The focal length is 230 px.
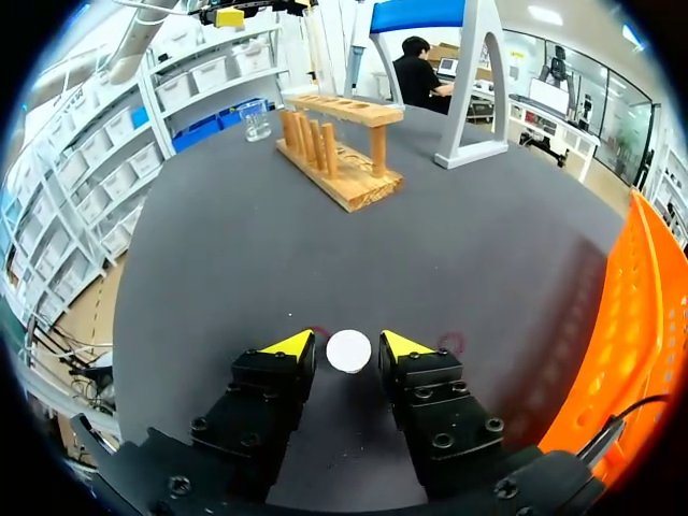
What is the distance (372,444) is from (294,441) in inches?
1.69

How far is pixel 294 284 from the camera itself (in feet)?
0.536

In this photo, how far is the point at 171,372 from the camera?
11.5 centimetres

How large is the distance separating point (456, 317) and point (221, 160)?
18.08 inches

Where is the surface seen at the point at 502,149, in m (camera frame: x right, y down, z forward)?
(0.251, -0.165, 0.281)

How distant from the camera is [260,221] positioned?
8.62 inches

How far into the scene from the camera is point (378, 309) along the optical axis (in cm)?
14.3

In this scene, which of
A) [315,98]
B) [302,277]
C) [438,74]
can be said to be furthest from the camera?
[438,74]

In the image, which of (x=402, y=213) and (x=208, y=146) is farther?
(x=208, y=146)

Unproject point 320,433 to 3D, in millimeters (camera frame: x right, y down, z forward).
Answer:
(-15, 99, 93)

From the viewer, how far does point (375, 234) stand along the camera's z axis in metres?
0.188

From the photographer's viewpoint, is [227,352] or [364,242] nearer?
[227,352]

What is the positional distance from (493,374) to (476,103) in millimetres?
3595

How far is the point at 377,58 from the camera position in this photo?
6.829 ft

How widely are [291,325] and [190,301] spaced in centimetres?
10.1

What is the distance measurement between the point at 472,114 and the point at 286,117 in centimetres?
343.4

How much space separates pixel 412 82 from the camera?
4.236ft

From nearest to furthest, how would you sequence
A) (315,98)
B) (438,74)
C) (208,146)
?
1. (315,98)
2. (208,146)
3. (438,74)

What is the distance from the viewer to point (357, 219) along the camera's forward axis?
0.204 metres

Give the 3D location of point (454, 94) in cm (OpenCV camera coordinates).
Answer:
(12.6, -18.7, 20.1)

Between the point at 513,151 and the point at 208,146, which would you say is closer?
the point at 513,151

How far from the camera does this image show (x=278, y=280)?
0.167m

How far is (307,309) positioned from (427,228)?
118 mm
